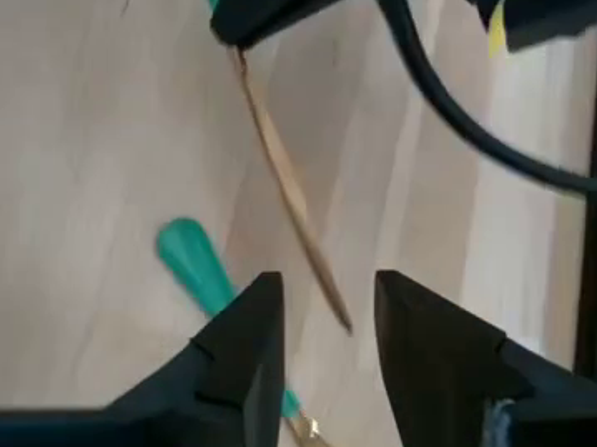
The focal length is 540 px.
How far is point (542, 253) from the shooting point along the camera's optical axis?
0.35 meters

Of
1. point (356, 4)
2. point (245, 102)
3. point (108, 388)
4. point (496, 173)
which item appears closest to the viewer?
point (108, 388)

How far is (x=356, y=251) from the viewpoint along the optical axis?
0.919 feet

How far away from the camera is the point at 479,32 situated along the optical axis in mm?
348

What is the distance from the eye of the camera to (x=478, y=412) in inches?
2.58

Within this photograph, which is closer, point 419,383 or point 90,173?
point 419,383

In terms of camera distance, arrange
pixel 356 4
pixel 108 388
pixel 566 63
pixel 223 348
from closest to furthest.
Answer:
pixel 223 348, pixel 108 388, pixel 356 4, pixel 566 63

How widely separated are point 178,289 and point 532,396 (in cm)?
18.8

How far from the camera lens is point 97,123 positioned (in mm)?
225

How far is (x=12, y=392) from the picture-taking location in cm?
19.8

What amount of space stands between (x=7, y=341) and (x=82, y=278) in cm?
3.5

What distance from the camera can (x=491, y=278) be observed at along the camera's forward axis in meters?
0.32

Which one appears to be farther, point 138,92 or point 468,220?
point 468,220

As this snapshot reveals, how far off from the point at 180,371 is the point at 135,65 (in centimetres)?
20.0

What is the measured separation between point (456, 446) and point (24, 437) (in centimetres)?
5.5

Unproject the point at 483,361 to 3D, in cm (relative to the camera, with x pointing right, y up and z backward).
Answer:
(2.3, -1.8, -7.1)

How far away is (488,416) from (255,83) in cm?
22.4

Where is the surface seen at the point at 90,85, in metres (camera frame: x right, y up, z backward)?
(-0.088, 0.058, -0.226)

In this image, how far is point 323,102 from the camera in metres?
0.28

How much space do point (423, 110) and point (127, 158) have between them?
0.17m

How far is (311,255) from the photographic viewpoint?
0.27m

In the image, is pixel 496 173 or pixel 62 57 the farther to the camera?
pixel 496 173

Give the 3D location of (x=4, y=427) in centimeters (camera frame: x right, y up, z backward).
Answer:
(-1.9, -1.3, -3.5)
